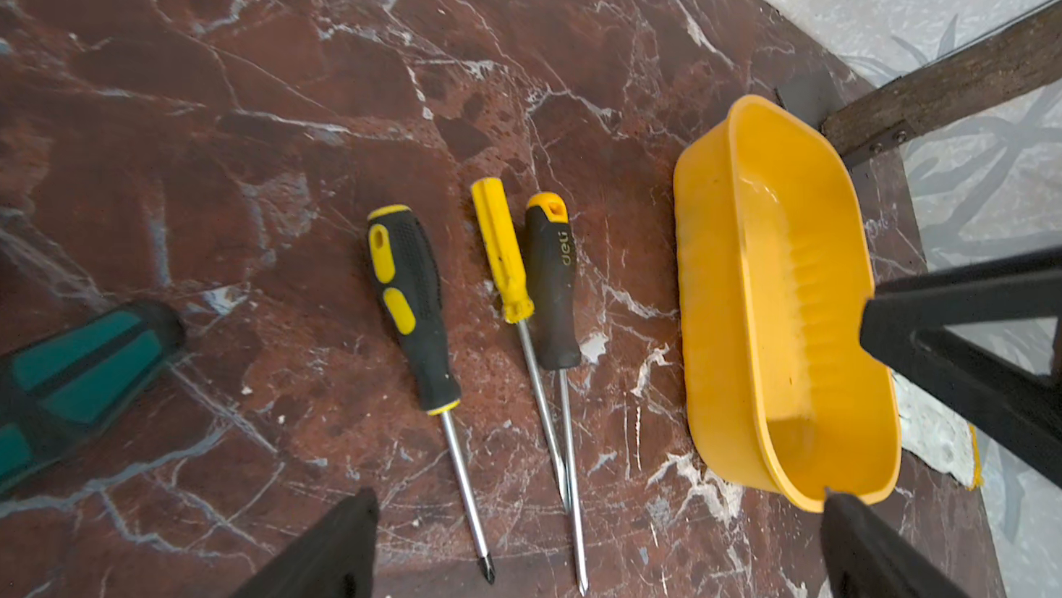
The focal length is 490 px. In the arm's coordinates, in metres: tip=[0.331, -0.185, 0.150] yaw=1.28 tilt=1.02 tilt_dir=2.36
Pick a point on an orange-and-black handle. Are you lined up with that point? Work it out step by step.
Orange-and-black handle: at (552, 258)
Spot straight below the gripper: (384, 488)
Error right in the picture ≈ 0.059 m
Error up in the picture ≈ 0.099 m
Picture right, in the arm's axes = (cos(yaw), sin(yaw)) = (cos(1.28), sin(1.28)) = (0.287, 0.958)
Picture up, in the arm's axes = (-sin(yaw), cos(yaw)) = (-0.958, 0.287)
Move = error right × picture right + error up × picture up = 0.059 × (0.287, 0.958) + 0.099 × (-0.958, 0.287) = (-0.078, 0.085) m
Target = tip + move = (0.331, -0.185) + (-0.078, 0.085) = (0.253, -0.100) m
Length of the move = √((-0.078)² + 0.085²) = 0.115 m
Lined up (within 0.02 m)? 0.115 ≥ 0.02, so no
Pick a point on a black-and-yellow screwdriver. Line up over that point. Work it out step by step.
Black-and-yellow screwdriver: at (398, 245)
Spot straight below the gripper: (384, 488)
Error right in the picture ≈ -0.016 m, after correcting for the viewing angle (in raw pixels, the point is right of the landing spot)
Error up in the picture ≈ 0.086 m
Picture right, in the arm's axes = (cos(yaw), sin(yaw)) = (cos(1.28), sin(1.28)) = (0.287, 0.958)
Picture up, in the arm's axes = (-sin(yaw), cos(yaw)) = (-0.958, 0.287)
Move = error right × picture right + error up × picture up = -0.016 × (0.287, 0.958) + 0.086 × (-0.958, 0.287) = (-0.087, 0.009) m
Target = tip + move = (0.331, -0.185) + (-0.087, 0.009) = (0.244, -0.176) m
Length of the move = √((-0.087)² + 0.009²) = 0.087 m
Lined up to begin with (within 0.02 m)? 0.087 ≥ 0.02, so no
